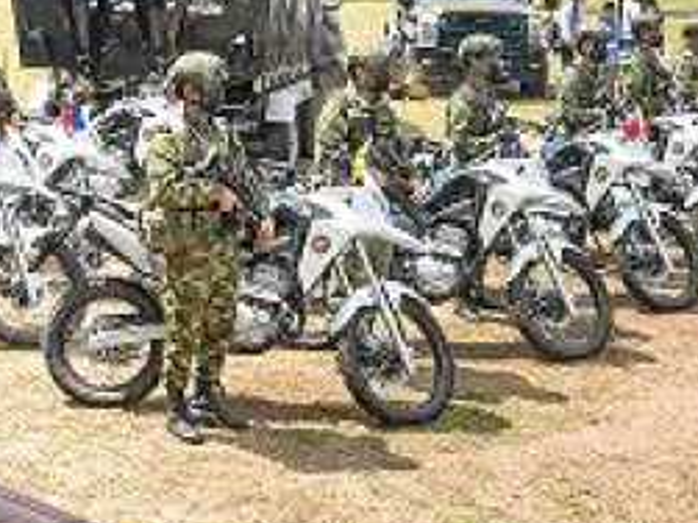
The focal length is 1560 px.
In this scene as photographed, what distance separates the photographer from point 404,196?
8.10 m

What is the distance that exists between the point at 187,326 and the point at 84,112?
12.6 feet

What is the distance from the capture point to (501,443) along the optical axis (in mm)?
6354

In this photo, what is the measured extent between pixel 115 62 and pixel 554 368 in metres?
6.18

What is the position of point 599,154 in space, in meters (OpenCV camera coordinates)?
(1.43, -0.61, 9.08)

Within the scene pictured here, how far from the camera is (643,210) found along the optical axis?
869 centimetres

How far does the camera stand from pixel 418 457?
613 cm

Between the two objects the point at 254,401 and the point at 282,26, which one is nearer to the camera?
the point at 254,401

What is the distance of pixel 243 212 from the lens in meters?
6.17

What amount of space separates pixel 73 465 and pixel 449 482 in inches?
55.5

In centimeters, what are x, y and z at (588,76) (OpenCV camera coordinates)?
(165, -128, 1093)

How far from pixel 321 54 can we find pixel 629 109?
3.99 meters

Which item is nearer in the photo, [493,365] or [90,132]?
[493,365]

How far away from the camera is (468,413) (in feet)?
22.2

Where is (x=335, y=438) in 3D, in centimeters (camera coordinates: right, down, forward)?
(-6, 72, 634)

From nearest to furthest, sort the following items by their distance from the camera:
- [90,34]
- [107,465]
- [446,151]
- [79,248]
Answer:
[107,465]
[79,248]
[446,151]
[90,34]

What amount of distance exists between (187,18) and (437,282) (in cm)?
503

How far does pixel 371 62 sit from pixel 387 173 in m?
0.58

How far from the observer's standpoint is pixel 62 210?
750cm

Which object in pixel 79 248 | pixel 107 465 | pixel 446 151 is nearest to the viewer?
pixel 107 465

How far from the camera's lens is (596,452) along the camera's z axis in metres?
6.30

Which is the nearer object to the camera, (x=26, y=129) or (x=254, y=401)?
(x=254, y=401)

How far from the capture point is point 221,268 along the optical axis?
6.17 meters
